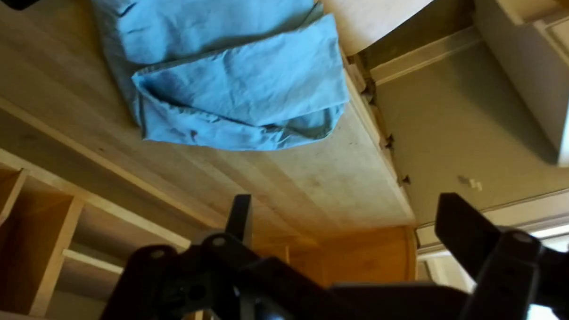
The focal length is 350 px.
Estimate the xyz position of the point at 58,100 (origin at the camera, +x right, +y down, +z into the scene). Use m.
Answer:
(-0.363, -0.096, 0.553)

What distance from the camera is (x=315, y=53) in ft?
1.623

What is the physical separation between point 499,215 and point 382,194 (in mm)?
383

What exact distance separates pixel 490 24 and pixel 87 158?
1.236 meters

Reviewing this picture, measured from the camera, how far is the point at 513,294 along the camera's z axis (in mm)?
83

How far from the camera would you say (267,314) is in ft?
0.317

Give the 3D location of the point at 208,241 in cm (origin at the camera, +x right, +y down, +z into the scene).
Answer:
(-2.5, 2.7, 11.4)

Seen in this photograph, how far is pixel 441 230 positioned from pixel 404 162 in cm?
110.2

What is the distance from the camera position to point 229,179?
754 millimetres

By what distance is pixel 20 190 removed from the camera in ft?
1.523

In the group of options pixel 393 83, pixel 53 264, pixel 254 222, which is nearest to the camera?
pixel 53 264

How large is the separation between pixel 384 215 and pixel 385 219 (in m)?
0.022

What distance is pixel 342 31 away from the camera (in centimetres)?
87.1

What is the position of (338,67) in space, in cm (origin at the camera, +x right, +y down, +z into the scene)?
(8.1, -13.8, 51.6)

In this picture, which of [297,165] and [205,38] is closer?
[205,38]

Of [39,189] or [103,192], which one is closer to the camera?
[39,189]

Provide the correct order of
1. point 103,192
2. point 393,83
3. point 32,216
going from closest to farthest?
1. point 32,216
2. point 103,192
3. point 393,83

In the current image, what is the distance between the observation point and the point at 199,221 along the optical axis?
34.12 inches

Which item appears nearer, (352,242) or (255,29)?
(255,29)

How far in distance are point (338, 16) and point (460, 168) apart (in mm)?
617

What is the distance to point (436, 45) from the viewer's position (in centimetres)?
139.4

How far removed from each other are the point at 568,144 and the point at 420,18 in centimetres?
71.6

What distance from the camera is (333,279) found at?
99.7 cm
